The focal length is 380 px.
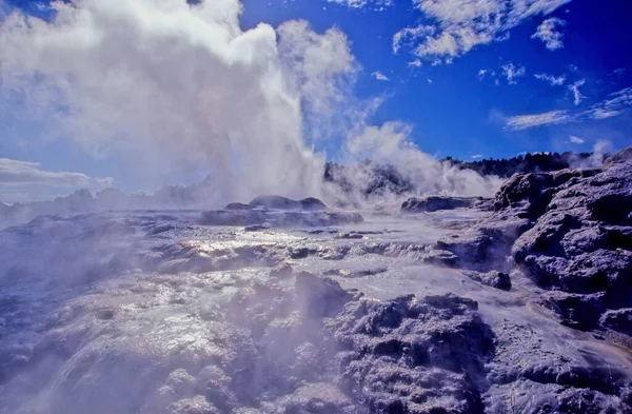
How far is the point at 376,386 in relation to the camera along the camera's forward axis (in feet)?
15.0

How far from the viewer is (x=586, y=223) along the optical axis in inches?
271

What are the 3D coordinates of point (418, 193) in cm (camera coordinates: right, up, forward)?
(957, 128, 3588)

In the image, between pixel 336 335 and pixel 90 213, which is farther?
pixel 90 213

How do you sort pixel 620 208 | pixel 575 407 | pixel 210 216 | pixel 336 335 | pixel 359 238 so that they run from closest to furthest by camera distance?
1. pixel 575 407
2. pixel 336 335
3. pixel 620 208
4. pixel 359 238
5. pixel 210 216

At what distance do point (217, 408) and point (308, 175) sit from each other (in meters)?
28.3

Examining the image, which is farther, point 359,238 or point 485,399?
point 359,238

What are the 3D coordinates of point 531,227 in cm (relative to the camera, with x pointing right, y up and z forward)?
(462, -43, 825)

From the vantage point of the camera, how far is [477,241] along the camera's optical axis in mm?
8109

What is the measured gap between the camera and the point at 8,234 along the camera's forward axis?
49.8 feet

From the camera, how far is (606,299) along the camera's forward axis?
219 inches

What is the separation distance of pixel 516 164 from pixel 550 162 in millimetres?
2847

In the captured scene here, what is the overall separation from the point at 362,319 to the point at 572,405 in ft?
8.53

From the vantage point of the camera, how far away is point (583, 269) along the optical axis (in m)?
6.13

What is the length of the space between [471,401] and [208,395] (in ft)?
10.1

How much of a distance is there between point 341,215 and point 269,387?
12644 millimetres

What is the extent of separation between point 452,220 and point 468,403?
401 inches

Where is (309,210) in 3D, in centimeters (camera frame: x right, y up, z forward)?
(-36, -17, 2028)

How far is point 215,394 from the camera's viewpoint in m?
4.82

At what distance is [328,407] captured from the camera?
4.52m

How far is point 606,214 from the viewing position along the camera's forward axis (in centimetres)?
666

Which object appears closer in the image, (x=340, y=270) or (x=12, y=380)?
(x=12, y=380)

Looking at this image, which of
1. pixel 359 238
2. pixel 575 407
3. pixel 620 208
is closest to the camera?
pixel 575 407
